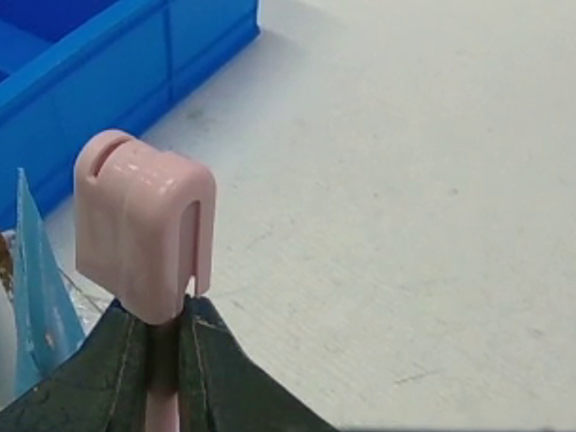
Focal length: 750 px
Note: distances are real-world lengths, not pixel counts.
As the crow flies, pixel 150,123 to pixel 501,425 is 231 millimetres.
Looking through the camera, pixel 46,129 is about 330 millimetres away.
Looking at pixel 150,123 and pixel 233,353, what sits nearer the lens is pixel 233,353.
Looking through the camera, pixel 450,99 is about 441 millimetres away.
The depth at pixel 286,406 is 90 millimetres.
